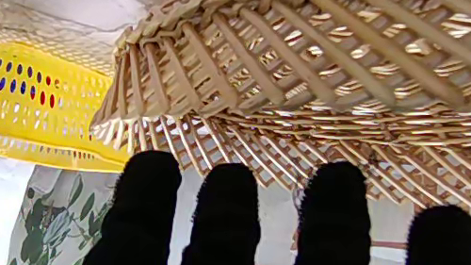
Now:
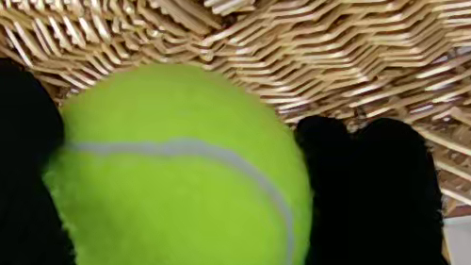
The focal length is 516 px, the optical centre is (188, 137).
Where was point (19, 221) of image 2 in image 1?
on the gripper
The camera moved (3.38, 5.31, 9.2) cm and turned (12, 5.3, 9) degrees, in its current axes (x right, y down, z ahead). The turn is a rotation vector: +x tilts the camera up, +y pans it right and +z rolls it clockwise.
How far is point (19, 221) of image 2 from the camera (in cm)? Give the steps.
In image 1: it moves with the camera, so can't triangulate
Depth by eye ~ 6.9 cm
